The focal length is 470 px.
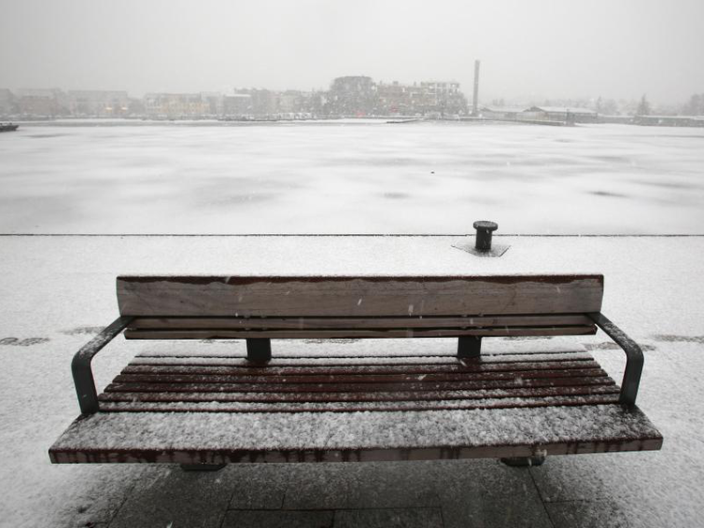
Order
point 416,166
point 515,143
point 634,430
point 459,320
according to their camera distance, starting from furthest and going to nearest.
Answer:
point 515,143, point 416,166, point 459,320, point 634,430

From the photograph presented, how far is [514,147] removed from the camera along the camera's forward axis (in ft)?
71.5

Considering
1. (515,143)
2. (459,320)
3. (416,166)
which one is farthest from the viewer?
(515,143)

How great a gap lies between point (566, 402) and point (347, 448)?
1130 mm

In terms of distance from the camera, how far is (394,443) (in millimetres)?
2106

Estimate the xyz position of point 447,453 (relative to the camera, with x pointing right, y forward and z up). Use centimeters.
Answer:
(43, 212, -86)

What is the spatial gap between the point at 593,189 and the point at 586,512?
10.4 metres

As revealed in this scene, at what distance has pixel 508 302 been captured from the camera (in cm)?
256

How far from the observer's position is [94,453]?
2050 mm

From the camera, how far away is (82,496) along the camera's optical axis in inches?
95.9

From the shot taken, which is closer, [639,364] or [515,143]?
[639,364]

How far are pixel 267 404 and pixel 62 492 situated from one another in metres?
1.21

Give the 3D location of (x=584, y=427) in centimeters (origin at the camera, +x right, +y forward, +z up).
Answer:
(109, 219, -76)

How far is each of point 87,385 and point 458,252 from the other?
4940mm

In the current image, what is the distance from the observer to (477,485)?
8.23 feet

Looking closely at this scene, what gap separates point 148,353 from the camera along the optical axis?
2.80 m

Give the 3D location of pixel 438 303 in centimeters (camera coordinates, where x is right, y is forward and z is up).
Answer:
(47, 256, -22)

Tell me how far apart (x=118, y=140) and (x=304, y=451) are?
28.3m

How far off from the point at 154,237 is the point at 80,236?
1.19 meters

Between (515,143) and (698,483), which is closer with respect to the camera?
(698,483)

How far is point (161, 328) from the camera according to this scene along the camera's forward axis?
2.58m

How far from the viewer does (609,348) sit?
12.9 ft
